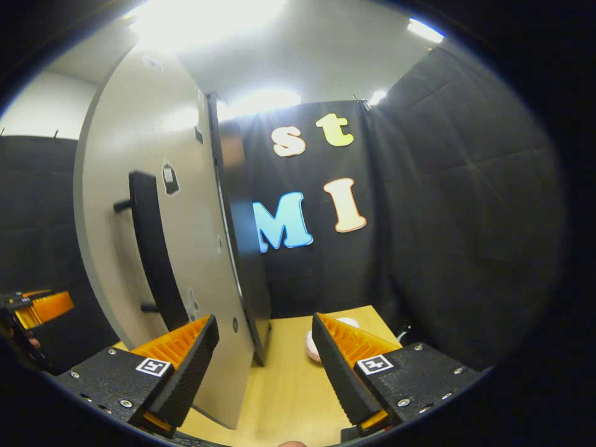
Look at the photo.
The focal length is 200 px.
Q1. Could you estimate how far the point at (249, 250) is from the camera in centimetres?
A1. Approximately 53.6 centimeters.

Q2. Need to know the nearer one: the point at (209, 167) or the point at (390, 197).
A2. That's the point at (209, 167).

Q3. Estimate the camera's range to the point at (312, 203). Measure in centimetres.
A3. 100.7 centimeters or so.

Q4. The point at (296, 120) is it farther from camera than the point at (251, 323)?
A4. yes

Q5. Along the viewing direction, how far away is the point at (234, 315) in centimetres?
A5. Roughly 34.6 centimeters from the viewpoint.

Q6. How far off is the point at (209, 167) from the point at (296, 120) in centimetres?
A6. ~98.0 centimeters

